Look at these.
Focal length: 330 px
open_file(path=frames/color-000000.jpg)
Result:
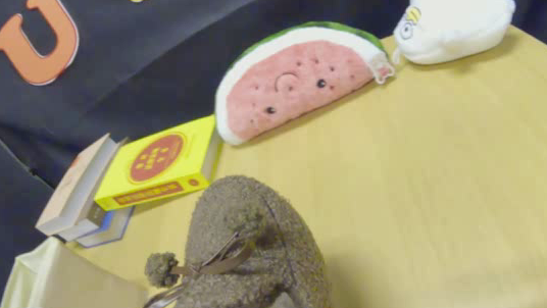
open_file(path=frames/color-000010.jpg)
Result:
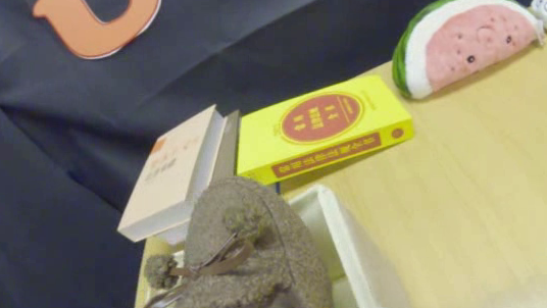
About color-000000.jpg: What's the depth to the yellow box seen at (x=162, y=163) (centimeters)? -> 57.9cm.
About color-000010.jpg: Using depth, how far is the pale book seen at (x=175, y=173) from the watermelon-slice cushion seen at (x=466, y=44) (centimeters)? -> 52.2cm.
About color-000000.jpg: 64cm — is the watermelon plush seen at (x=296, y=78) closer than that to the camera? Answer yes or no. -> Yes.
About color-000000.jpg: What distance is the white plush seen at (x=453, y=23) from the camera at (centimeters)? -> 38.5cm.
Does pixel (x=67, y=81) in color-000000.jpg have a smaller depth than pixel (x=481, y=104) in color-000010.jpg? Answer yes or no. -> No.
